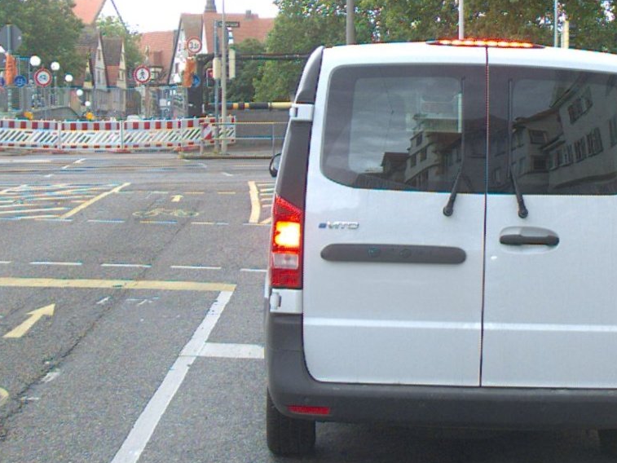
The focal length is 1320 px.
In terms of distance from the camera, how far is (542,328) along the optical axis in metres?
5.41

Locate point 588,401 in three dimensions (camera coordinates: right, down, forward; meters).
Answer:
(1.14, 0.66, 5.34)

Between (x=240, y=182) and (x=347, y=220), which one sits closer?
(x=347, y=220)

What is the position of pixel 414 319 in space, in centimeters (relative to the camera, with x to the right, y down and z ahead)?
(44, 35, 547)

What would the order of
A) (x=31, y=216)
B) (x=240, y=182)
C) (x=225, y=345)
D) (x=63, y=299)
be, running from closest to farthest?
(x=225, y=345)
(x=63, y=299)
(x=31, y=216)
(x=240, y=182)

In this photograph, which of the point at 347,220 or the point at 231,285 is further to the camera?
the point at 231,285

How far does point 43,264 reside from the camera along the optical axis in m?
13.4

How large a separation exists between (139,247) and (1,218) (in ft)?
13.5

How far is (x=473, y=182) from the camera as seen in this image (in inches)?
212

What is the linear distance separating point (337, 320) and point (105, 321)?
504cm

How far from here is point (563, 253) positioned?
539 centimetres

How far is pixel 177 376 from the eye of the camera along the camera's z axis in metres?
8.12

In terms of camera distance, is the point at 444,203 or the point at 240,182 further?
the point at 240,182

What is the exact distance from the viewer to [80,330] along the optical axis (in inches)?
387

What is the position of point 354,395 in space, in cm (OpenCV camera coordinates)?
(19, 64, 543)

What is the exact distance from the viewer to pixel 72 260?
45.5 ft

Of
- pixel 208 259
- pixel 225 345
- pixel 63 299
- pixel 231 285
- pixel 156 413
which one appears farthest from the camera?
pixel 208 259

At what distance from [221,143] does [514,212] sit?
139 ft

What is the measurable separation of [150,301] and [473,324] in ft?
19.9

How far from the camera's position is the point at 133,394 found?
7620mm

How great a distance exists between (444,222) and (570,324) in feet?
2.16

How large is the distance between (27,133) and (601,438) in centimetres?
4202

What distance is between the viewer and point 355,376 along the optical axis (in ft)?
18.0
